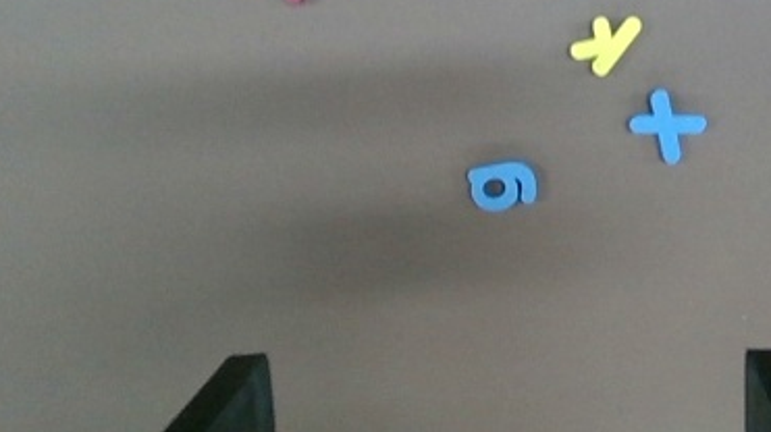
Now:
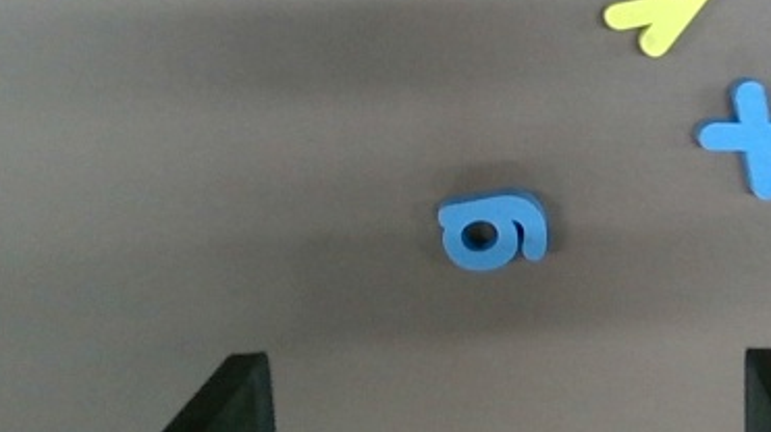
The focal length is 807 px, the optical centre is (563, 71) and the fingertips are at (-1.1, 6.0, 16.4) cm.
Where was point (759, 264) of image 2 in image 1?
[670, 207]
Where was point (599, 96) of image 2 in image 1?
[567, 101]
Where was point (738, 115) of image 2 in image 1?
[653, 111]
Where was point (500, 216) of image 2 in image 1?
[506, 175]
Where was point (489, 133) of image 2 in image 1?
[499, 127]
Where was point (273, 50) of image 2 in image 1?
[366, 75]
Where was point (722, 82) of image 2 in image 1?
[643, 90]
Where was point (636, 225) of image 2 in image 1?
[592, 182]
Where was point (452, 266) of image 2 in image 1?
[476, 209]
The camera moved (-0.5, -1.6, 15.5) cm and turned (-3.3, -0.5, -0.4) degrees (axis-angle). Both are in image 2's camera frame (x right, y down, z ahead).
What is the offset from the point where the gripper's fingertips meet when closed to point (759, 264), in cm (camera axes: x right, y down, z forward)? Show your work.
Match in image 1: (670, 207)
Lens distortion: small
With the camera's turn undone = (670, 207) rotated by (3.3, 0.5, 0.4) degrees = (676, 161)
Parallax in y = 161 - 264 = -103 px
Pixels from centre = 161 - 71 = 90 px
Depth = (focal length * move down - pixels from centre * move ahead) / parallax = (807 * (-1.6) - 90 * 15.5) / (-103) = (-1291.2 - 1395) / (-103) = -2686.2 / (-103) = 26.1 cm
Right of the camera = (x - centre x) * depth / focal length = (759 - 563) * 26.1 / 807 = 6.3 cm
Down from the camera = (y - centre y) * depth / focal length = (264 - 71) * 26.1 / 807 = 6.2 cm
From the fingertips = (right, down, depth) - fingertips = (6.3, 6.2, 26.1) - (-1.1, 6.0, 16.4) = (7.4, 0.2, 9.7) cm
Would closing now pinch that exact spot? no
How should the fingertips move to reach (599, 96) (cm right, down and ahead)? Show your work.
Match in image 1: (567, 101)
Lens distortion: small
With the camera's turn undone = (567, 101) rotated by (3.3, 0.5, 0.4) degrees = (574, 55)
Parallax in y = 55 - 96 = -41 px
Pixels from centre = 55 - 71 = -16 px
Depth = (focal length * move down - pixels from centre * move ahead) / parallax = (807 * (-1.6) - (-16) * 15.5) / (-41) = (-1291.2 - (-248)) / (-41) = -1043.2 / (-41) = 25.4 cm
Right of the camera = (x - centre x) * depth / focal length = (599 - 563) * 25.4 / 807 = 1.1 cm
Down from the camera = (y - centre y) * depth / focal length = (96 - 71) * 25.4 / 807 = 0.8 cm
From the fingertips = (right, down, depth) - fingertips = (1.1, 0.8, 25.4) - (-1.1, 6.0, 16.4) = (2.2, -5.2, 9.0) cm
Would closing now pinch that exact spot? no
